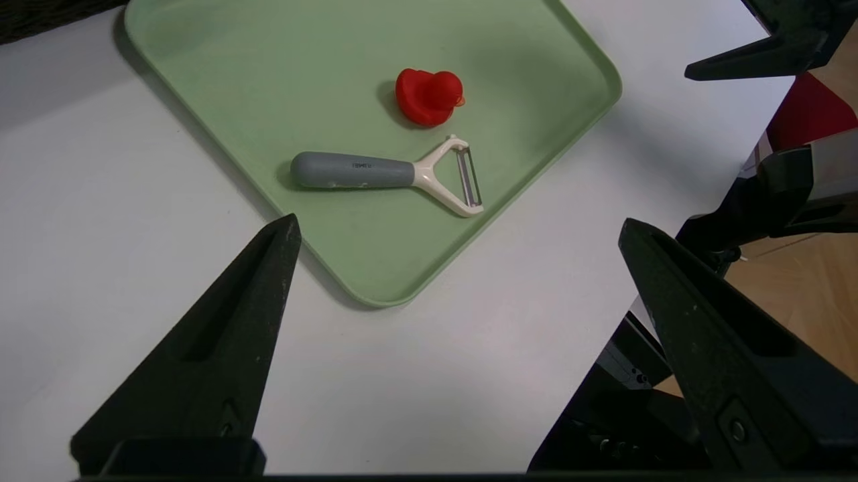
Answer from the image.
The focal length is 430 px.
(1) Would the green tray located at (281, 67) mostly fit inside a crop of the image's right half?
Options: yes | no
Solution: no
(2) Which way should the green tray located at (281, 67) be pushed to move it toward the nearest side edge of the photo, left or right?
Options: left | right
Solution: left
